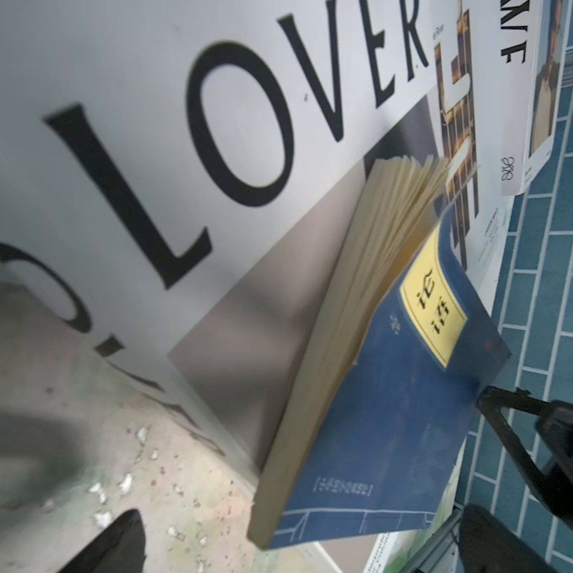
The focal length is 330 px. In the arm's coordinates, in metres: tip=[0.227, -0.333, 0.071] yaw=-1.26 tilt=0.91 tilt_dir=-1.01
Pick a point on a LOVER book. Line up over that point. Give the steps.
LOVER book: at (197, 130)
Going straight down, the gripper lands at: (275, 508)
Offset right in the picture ≈ -0.009 m
Offset up in the picture ≈ 0.094 m
Picture right, in the arm's axes = (cos(yaw), sin(yaw)) = (cos(-1.26), sin(-1.26)) = (0.306, -0.952)
Picture up, in the arm's axes = (-sin(yaw), cos(yaw)) = (0.952, 0.306)
Move = offset right · picture right + offset up · picture up = -0.009 · (0.306, -0.952) + 0.094 · (0.952, 0.306) = (0.087, 0.037) m
Goal = tip + move = (0.227, -0.333) + (0.087, 0.037) = (0.314, -0.296) m
Length of the move = √(0.087² + 0.037²) = 0.095 m
Lined up before moving (within 0.02 m)? 0.095 ≥ 0.02, so no
